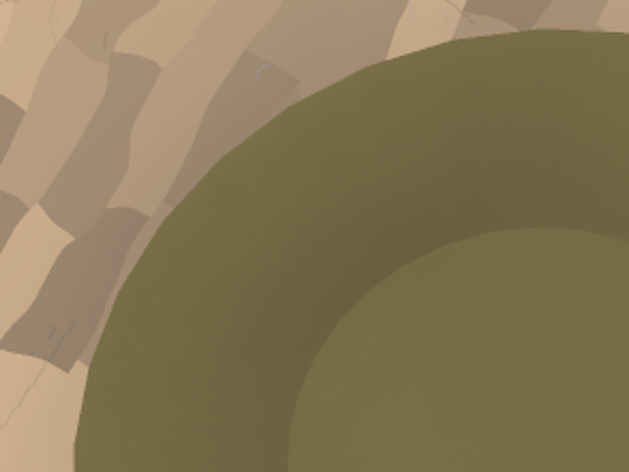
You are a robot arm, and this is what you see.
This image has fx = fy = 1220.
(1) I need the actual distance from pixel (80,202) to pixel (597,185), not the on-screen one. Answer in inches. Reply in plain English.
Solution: The direct distance between pixel (80,202) and pixel (597,185) works out to 3.3 in.
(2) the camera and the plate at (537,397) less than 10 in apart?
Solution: yep
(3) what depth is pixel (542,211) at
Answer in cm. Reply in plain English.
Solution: Pixel (542,211) appears at a camera distance of 19.2 cm.
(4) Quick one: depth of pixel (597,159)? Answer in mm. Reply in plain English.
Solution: From the lens, pixel (597,159) is about 184 mm away.
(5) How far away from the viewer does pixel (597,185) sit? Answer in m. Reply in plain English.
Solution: From where the picture was taken, pixel (597,185) is about 0.187 m away.
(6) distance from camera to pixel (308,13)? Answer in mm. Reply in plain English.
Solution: The z-distance from the camera to pixel (308,13) is 191 mm.
